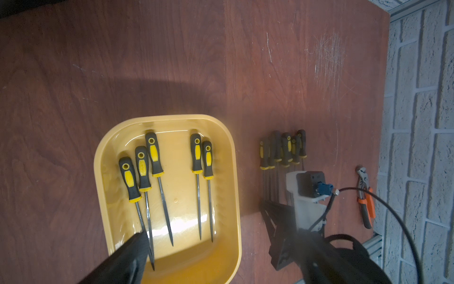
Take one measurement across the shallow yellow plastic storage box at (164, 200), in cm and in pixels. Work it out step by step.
Physical size: about 16.8 cm
Opposite edges: (100, 205), (238, 196)
Size in pixels = sqrt((238 - 100)^2 + (205 - 196)^2) = 138 px
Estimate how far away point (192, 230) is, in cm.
27.8
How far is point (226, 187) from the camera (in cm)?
25.8
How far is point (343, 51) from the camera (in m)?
0.423
